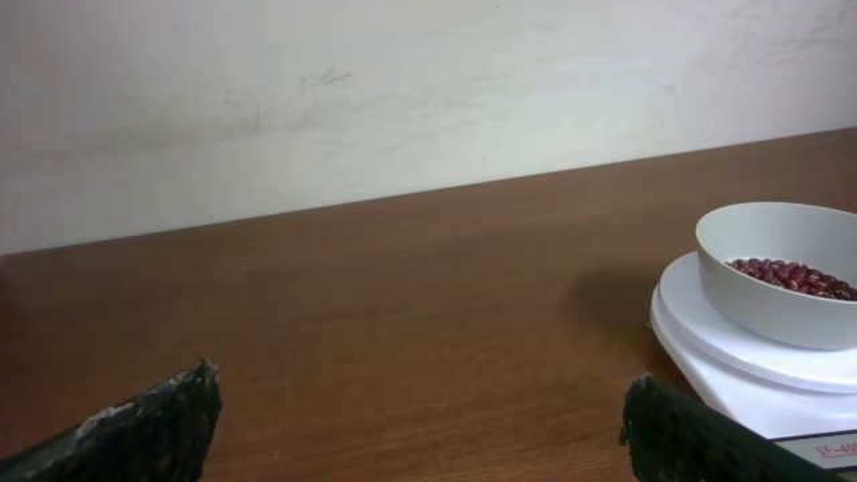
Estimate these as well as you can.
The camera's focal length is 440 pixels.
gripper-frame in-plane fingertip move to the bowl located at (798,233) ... Right by 27.0cm; down by 6.1cm.
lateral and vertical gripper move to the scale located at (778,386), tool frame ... Right by 20.8cm; down by 11.7cm.
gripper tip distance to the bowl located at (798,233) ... 35.0cm.
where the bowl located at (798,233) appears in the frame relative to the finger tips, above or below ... Above.
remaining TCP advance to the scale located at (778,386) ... 12.1cm.
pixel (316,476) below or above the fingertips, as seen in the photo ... Below.
